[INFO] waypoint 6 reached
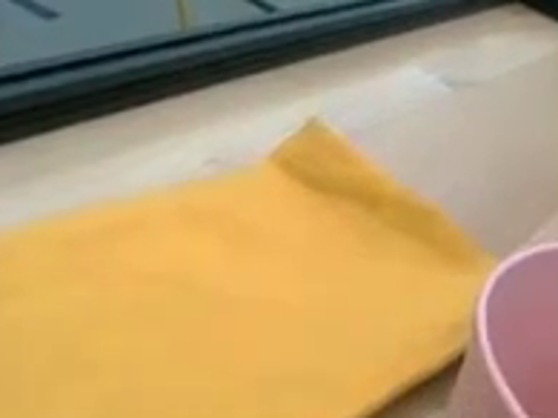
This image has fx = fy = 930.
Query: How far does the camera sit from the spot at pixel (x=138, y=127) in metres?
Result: 0.383 metres
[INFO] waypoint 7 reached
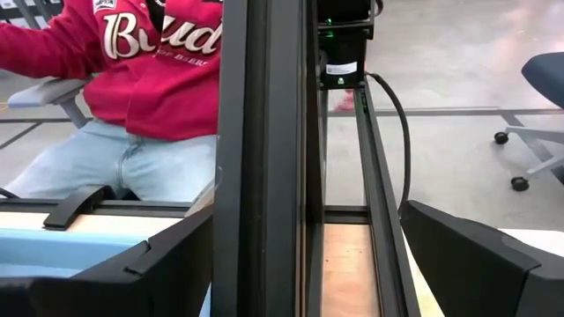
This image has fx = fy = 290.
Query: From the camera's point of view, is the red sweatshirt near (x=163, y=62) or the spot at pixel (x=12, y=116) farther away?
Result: The spot at pixel (x=12, y=116)
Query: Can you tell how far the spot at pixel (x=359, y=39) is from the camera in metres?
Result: 0.356 metres
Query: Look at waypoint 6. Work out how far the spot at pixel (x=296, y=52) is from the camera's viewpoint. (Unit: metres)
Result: 0.480 metres
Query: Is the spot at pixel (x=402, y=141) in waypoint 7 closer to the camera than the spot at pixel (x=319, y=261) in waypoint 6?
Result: No
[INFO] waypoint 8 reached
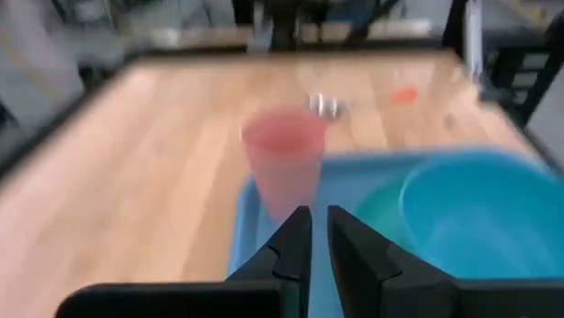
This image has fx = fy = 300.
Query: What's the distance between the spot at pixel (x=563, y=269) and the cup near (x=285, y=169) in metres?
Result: 0.225 metres
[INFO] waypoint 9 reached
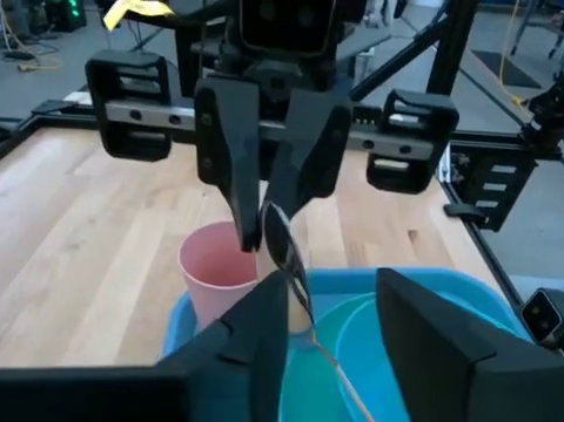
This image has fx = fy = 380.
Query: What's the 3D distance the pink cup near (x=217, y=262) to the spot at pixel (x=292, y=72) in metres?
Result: 0.210 metres
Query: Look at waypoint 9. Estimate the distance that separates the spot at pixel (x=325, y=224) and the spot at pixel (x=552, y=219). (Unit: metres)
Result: 1.966 metres
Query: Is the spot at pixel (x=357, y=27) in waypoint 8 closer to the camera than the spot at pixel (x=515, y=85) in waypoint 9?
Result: Yes
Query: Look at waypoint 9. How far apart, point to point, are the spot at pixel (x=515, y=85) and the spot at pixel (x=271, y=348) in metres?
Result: 4.095 metres
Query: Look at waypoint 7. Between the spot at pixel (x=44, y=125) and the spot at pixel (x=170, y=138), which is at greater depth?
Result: The spot at pixel (x=44, y=125)
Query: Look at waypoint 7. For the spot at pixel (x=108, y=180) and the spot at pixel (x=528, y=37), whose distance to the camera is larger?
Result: The spot at pixel (x=528, y=37)
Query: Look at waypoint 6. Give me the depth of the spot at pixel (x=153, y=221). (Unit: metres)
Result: 0.309 metres
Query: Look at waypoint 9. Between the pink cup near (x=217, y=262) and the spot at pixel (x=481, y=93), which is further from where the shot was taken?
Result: The spot at pixel (x=481, y=93)
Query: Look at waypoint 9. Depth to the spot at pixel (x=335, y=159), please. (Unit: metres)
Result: 0.184 metres
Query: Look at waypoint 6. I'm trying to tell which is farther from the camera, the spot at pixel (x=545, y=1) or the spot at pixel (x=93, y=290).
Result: The spot at pixel (x=545, y=1)
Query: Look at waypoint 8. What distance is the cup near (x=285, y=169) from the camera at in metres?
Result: 0.252 metres
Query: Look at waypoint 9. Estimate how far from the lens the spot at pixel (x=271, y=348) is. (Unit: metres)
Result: 0.076 metres
